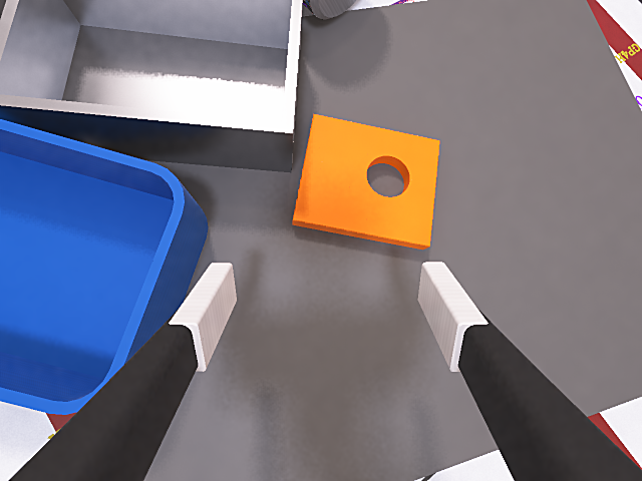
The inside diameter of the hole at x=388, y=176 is 3 centimetres.
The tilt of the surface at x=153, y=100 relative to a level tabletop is 0°.
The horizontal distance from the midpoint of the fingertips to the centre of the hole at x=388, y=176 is 9 centimetres.
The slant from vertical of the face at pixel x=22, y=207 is 90°.
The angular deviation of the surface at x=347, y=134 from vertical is 90°.
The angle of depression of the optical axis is 76°.
